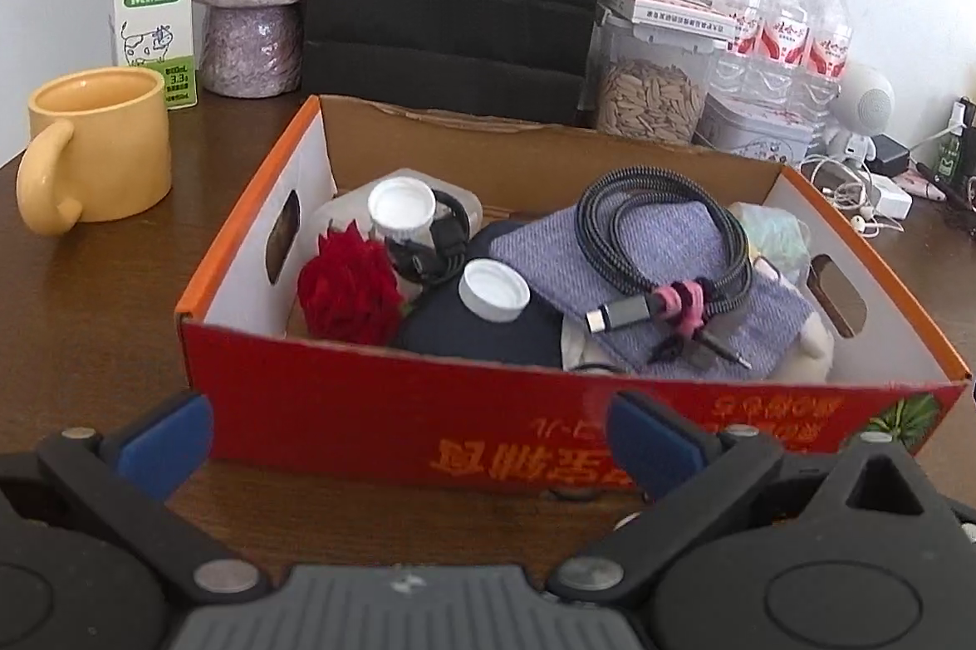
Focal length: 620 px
With scissors working up from the picture's bottom, which of the yellow mug or the white bottle cap @ (494,292) do they reach first? -> the white bottle cap
If the arm's fingers were set just wide enough for the yellow mug, would they be too wide for the white bottle cap @ (494,292)? -> yes
If a finger tracing straight across the picture must touch the yellow mug before the white bottle cap @ (494,292), does it start from the right or left? -> left
If you nudge a selection box from the yellow mug to the white bottle cap @ (494,292) on this image using arrow keys, do you press right or left? -> right
